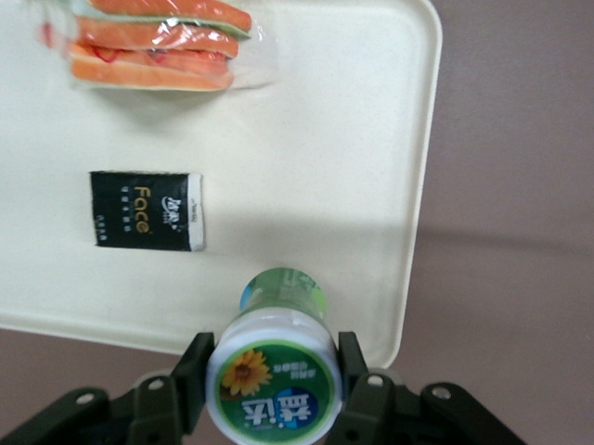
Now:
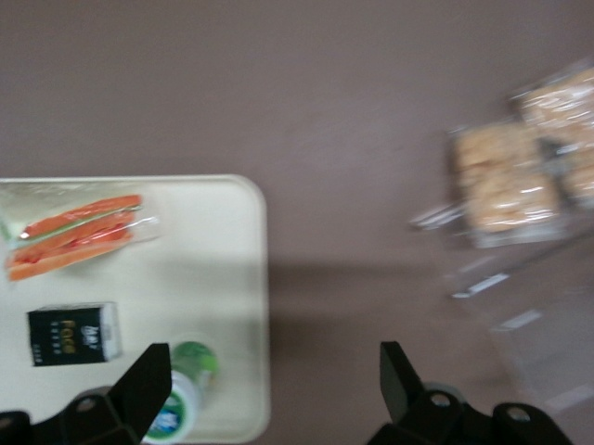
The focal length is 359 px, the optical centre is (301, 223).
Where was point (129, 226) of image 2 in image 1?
[232, 62]
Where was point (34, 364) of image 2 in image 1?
[97, 243]
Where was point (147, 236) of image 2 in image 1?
[254, 82]
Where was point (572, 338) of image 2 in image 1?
out of view
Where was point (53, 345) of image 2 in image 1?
[122, 218]
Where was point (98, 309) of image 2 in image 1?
[185, 176]
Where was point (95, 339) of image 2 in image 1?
[175, 217]
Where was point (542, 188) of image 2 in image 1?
out of view
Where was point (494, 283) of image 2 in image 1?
out of view
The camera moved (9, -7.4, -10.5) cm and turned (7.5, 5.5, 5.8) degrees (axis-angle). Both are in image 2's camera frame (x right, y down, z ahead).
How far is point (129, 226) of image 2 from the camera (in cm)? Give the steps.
Match in image 1: (232, 62)
Lens distortion: small
With the camera's turn undone = (232, 62) rotated by (-7.5, -5.5, -5.8) degrees = (186, 122)
Disparity in y = 122 − 226 = -104 px
Pixels from centre = 122 − 223 = -101 px
Depth = (focal length × move down − pixels from centre × move ahead) / disparity = (359 × (-7.4) − (-101) × (-10.5)) / (-104) = (-2656.6 − 1060.5) / (-104) = -3717.1 / (-104) = 35.7 cm
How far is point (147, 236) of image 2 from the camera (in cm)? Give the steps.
Match in image 1: (254, 82)
Lens distortion: small
With the camera's turn undone = (254, 82) rotated by (-7.5, -5.5, -5.8) degrees = (210, 139)
Disparity in y = 139 − 236 = -97 px
Pixels from centre = 139 − 223 = -84 px
Depth = (focal length × move down − pixels from centre × move ahead) / disparity = (359 × (-7.4) − (-84) × (-10.5)) / (-97) = (-2656.6 − 882) / (-97) = -3538.6 / (-97) = 36.5 cm
